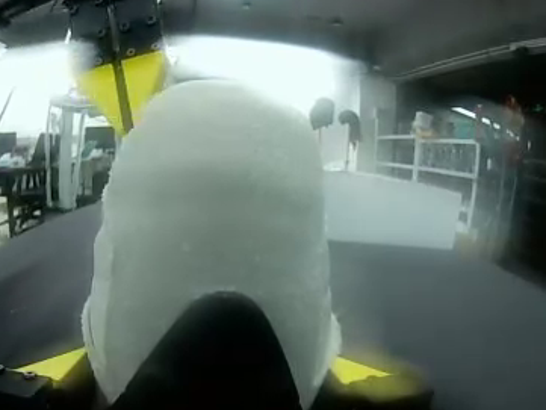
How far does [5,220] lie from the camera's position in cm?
249.4

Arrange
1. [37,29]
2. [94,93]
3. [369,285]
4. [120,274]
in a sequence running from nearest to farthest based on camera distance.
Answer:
1. [120,274]
2. [94,93]
3. [369,285]
4. [37,29]

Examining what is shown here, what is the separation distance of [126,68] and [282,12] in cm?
487.0

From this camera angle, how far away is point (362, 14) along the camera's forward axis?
150.31 inches

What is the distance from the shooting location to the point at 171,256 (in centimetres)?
6.9

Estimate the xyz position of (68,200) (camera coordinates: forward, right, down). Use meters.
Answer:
(1.871, -1.385, -0.062)

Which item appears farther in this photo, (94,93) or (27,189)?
(27,189)

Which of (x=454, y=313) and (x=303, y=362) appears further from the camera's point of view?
(x=454, y=313)

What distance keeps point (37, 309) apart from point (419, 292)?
0.324 meters

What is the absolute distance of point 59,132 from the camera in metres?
1.766

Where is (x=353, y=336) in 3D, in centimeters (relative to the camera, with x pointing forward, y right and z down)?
(19.1, 5.5, 8.3)

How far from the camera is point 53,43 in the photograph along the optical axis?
3501mm

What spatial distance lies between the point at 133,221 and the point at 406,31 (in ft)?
16.250

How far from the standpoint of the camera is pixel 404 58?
4.342 metres

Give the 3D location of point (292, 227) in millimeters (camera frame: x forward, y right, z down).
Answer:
(77, 5, 5)

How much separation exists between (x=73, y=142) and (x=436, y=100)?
495.4 cm

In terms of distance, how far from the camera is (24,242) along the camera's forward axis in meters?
0.274

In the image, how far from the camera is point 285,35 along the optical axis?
14.448ft

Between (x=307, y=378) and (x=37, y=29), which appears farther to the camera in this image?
(x=37, y=29)

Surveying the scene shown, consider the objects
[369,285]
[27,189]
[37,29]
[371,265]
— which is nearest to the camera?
[369,285]

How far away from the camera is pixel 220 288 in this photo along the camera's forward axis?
0.223ft

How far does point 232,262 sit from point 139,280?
2.2 centimetres

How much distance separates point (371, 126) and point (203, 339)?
539.4 cm
